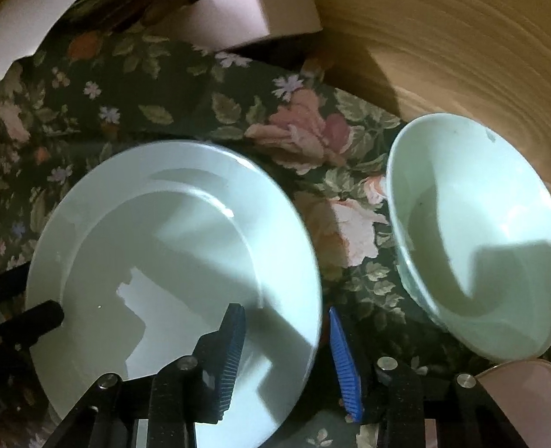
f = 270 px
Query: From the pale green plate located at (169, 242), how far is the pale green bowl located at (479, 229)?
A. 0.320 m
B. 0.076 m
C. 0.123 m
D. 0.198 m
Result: D
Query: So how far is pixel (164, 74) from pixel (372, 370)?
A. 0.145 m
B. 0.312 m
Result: A
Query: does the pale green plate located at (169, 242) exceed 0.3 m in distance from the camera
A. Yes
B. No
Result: B
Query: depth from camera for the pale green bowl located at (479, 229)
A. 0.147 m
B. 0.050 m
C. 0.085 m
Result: A
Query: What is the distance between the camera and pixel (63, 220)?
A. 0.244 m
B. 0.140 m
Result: B
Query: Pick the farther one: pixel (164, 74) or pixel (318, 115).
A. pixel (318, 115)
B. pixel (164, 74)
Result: A
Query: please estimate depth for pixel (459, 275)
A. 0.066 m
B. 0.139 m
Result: B
